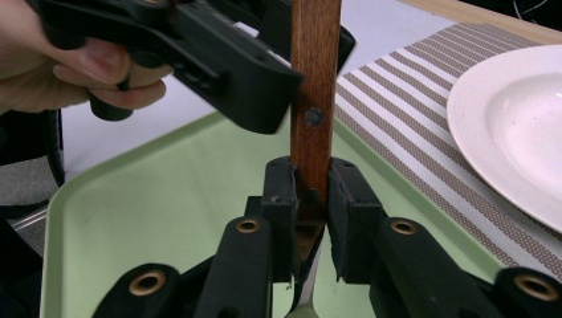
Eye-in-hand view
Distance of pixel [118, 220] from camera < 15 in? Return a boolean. True
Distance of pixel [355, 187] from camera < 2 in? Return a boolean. False
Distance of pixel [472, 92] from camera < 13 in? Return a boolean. True
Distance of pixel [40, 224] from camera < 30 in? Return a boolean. False
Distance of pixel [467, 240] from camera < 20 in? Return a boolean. True
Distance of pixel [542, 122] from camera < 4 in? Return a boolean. False
